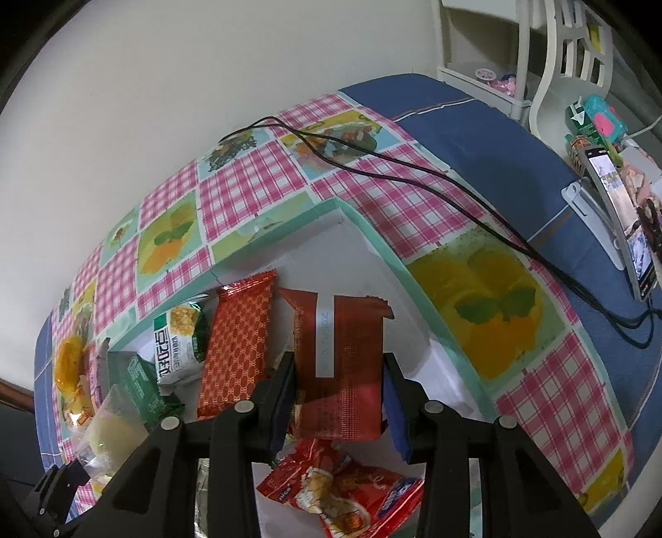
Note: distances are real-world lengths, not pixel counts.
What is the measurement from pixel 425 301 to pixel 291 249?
0.393 ft

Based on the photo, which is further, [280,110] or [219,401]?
[280,110]

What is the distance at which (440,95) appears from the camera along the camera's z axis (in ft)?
0.953

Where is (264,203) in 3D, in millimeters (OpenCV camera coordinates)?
(-74, -91, 247)

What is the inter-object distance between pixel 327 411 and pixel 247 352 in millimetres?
75

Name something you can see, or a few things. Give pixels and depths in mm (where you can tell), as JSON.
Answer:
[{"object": "black cable", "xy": [411, 181]}, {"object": "stand", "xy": [594, 218]}, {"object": "dark red snack packet", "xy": [337, 364], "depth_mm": 108}]

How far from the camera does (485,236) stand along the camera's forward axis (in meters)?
0.183

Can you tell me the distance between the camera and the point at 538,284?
156 millimetres

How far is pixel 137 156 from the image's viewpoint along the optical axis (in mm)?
277

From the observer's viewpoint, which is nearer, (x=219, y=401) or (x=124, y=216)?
(x=219, y=401)

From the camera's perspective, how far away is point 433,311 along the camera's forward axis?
0.140 m

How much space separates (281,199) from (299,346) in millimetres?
183

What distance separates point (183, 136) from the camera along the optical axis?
11.79 inches

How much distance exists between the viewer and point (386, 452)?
13.5cm

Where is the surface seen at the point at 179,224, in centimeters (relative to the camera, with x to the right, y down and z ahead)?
(-19.5, -8.4, 26.9)

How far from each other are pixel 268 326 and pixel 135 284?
0.754 ft

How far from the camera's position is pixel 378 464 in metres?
0.133

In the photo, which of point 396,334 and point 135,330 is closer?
point 396,334
